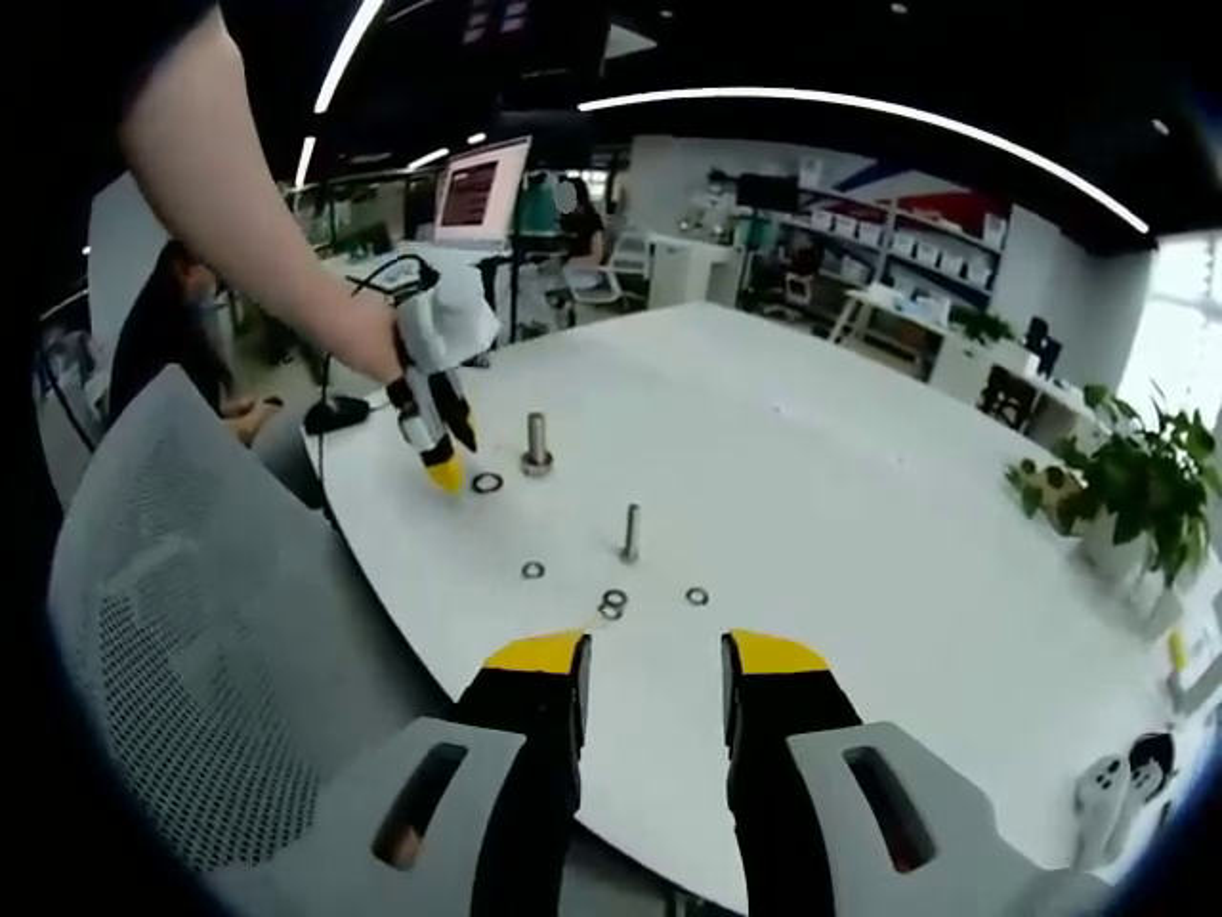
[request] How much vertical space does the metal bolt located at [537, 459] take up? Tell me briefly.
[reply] Its top is 6.2 cm up.
